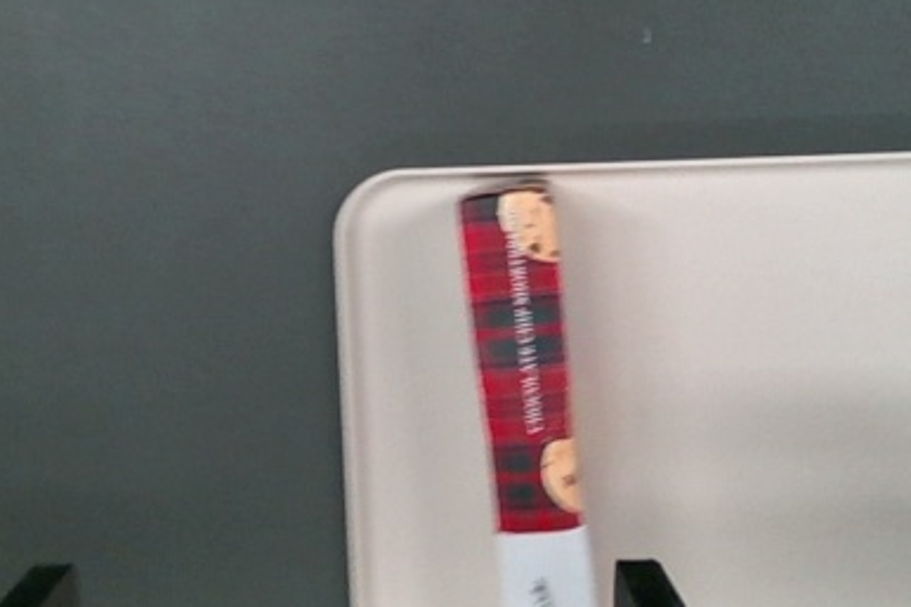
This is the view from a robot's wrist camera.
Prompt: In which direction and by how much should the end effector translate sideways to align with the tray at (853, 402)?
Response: For the tray: 22.5 cm right.

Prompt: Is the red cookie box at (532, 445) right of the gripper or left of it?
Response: Right, I think.

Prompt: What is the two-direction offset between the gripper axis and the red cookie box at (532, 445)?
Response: Shift 6.4 cm right and 5.3 cm down.

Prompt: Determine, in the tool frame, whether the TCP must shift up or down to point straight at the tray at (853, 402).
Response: It's down in the gripper's frame.

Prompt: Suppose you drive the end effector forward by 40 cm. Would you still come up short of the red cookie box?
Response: no

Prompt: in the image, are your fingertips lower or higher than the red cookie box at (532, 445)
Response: The fingertips are lower in the image.

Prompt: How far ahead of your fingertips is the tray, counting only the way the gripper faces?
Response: Around 26.3 cm forward.

